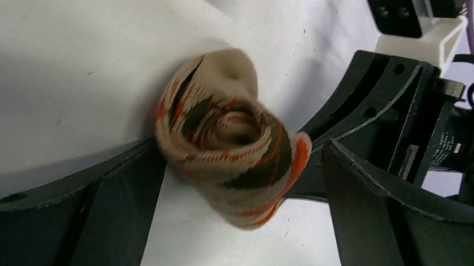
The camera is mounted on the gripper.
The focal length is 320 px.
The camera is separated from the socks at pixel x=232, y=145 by 15 centimeters.
